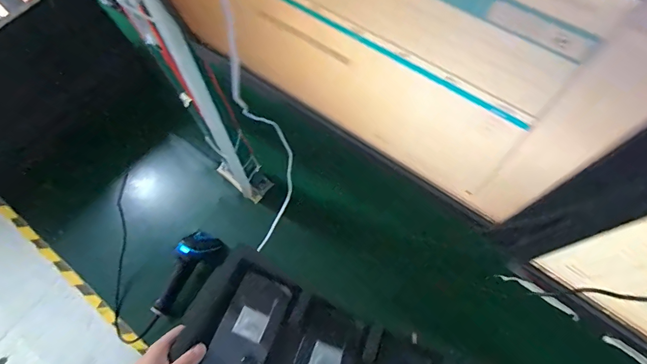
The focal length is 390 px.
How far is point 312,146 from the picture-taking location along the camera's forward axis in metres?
0.670

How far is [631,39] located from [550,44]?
22 millimetres

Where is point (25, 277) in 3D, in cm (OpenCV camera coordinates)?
(-116.1, 37.3, 151.9)

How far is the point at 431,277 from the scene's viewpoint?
58.3cm

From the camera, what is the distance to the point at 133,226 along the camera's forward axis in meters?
0.802

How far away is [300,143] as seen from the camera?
2.196ft

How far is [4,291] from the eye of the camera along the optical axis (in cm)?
148.8

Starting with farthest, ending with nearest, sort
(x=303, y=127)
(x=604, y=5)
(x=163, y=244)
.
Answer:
(x=163, y=244) > (x=303, y=127) > (x=604, y=5)

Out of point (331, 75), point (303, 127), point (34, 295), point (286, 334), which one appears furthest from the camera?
point (34, 295)

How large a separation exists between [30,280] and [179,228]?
1151 mm

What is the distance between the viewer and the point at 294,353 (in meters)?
0.534

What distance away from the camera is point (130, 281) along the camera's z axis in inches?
30.10

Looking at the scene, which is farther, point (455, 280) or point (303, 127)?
point (303, 127)

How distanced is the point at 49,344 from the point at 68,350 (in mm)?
73

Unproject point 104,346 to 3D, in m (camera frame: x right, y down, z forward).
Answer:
(-0.803, 0.604, 1.431)

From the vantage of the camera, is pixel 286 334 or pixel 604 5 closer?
pixel 604 5

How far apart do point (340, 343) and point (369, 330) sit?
0.047m

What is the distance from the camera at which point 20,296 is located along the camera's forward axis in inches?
58.58

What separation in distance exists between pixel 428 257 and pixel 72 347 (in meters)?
1.443

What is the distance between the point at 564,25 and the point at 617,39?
0.015 m

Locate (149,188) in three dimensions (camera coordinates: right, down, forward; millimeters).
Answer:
(-380, 13, 848)

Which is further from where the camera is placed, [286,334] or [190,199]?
[190,199]

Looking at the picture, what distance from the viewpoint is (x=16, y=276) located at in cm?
151.2
